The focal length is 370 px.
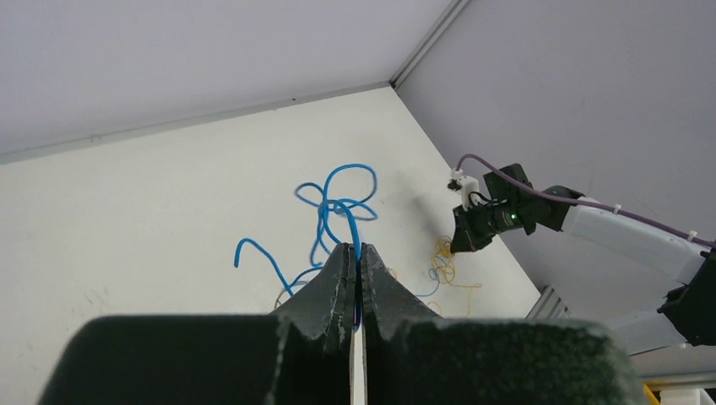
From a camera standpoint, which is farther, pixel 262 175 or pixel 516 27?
pixel 516 27

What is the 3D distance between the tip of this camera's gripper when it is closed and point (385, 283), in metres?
0.052

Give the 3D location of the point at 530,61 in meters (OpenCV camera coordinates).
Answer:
(0.388, -0.337, 0.844)

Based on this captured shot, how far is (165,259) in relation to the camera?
0.540 meters

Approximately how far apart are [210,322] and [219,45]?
65.1cm

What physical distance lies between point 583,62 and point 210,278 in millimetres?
851

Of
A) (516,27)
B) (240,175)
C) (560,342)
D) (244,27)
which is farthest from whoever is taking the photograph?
(516,27)

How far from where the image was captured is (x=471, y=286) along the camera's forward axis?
83.3 centimetres

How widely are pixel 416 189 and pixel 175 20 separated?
1.947 feet

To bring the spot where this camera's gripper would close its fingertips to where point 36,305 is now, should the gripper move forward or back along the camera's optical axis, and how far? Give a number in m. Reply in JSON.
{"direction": "forward", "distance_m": 0.293}

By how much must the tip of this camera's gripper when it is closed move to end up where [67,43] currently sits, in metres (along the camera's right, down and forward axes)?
(-0.363, -0.219, 0.295)

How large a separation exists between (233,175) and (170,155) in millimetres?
106

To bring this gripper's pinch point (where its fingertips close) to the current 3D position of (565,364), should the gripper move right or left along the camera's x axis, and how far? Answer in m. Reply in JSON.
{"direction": "right", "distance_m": 0.019}

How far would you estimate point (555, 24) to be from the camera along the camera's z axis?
79.0cm

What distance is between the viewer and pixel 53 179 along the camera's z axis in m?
0.515

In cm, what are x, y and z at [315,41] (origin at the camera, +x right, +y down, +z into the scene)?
(-9.5, -32.6, 72.3)

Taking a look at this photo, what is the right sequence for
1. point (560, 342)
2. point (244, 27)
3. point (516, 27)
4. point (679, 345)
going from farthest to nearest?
point (516, 27)
point (244, 27)
point (679, 345)
point (560, 342)

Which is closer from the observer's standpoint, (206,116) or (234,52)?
(234,52)

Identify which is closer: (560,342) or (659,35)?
(560,342)

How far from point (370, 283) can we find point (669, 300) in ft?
1.949

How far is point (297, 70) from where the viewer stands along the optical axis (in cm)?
76.4

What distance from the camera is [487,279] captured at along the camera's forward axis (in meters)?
0.869

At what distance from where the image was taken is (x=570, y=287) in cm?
96.1

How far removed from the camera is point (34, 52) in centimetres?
43.2

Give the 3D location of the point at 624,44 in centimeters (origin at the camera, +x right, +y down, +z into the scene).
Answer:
(52.3, -32.4, 72.4)

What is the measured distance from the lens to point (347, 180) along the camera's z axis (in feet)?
2.604

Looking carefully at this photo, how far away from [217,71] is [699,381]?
120.1 cm
